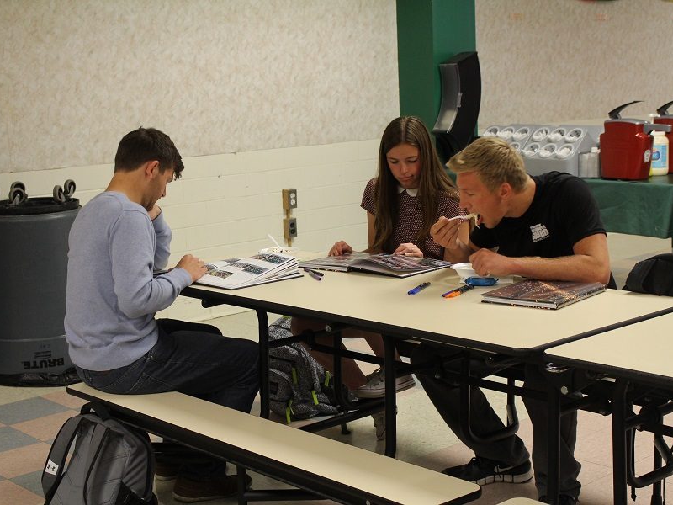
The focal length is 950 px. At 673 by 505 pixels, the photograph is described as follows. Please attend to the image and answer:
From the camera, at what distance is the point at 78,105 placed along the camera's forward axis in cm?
548

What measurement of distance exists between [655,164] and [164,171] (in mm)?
3437

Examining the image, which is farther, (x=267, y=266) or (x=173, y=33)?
(x=173, y=33)

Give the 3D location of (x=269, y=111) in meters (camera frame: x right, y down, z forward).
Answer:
(-0.45, -0.95, 6.38)

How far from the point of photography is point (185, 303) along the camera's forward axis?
19.7 feet

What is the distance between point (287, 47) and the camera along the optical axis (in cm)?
642

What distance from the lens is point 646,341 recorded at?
240cm

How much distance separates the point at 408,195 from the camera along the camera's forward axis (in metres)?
3.91

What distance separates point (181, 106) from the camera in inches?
233

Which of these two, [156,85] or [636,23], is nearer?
[156,85]

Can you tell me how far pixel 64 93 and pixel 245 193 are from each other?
139cm

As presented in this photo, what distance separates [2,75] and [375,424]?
289 cm

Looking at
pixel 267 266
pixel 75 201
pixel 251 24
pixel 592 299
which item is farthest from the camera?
pixel 251 24

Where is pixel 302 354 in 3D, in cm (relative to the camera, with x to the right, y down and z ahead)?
(-14, 43, 398)

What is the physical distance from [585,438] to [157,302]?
6.15 ft

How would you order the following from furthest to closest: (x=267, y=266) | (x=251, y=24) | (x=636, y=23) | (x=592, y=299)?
(x=636, y=23)
(x=251, y=24)
(x=267, y=266)
(x=592, y=299)

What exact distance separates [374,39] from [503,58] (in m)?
1.58

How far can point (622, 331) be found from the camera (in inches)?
98.8

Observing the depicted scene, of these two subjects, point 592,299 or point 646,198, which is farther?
point 646,198

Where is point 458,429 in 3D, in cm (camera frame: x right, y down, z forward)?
(43, 62, 335)

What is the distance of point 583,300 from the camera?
114 inches

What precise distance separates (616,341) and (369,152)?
15.4ft

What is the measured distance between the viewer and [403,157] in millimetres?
3771
